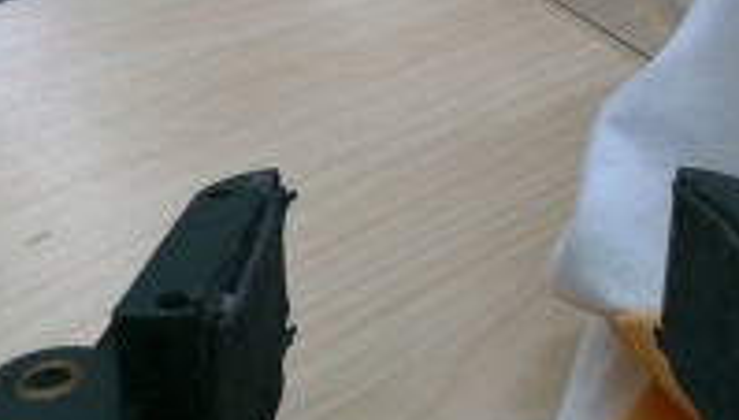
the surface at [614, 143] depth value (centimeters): 17.6
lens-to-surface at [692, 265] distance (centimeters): 9.0
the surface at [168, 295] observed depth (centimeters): 7.6
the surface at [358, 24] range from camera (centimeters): 39.8
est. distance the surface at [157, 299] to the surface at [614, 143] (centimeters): 12.6
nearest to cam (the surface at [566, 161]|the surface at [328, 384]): surface at [328, 384]
